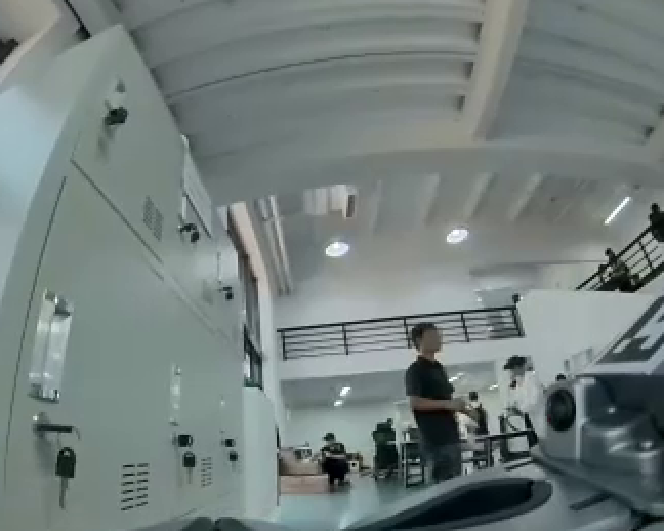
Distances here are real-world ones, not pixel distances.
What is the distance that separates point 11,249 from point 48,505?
0.787ft

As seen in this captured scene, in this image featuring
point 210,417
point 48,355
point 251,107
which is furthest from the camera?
point 251,107

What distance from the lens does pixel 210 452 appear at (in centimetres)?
55.0

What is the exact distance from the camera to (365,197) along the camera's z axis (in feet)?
19.877

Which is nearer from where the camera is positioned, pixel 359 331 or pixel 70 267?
pixel 70 267

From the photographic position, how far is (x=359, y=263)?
7.090 metres

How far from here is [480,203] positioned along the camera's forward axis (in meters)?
6.568

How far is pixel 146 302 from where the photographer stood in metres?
0.413

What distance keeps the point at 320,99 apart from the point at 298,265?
5.098m

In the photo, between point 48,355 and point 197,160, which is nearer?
point 48,355

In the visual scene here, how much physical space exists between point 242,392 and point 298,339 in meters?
5.844

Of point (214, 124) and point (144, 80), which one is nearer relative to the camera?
point (144, 80)

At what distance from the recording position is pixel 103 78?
0.401 meters

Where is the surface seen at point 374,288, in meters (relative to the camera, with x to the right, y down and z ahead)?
(0.911, 0.469, 7.069)

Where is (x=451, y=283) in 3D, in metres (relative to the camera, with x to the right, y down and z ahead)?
(2.664, 0.328, 7.285)

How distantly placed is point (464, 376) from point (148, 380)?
745.0 centimetres

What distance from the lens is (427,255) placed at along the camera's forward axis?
7.306m

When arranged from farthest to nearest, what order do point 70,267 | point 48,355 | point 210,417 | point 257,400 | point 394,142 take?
1. point 394,142
2. point 257,400
3. point 210,417
4. point 70,267
5. point 48,355

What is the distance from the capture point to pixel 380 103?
2002 millimetres

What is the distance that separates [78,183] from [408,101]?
6.881ft

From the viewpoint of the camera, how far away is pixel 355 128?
2121 millimetres

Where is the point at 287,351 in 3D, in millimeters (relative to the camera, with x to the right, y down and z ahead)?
(-890, 1830, 6548)

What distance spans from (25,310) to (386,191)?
20.159 ft
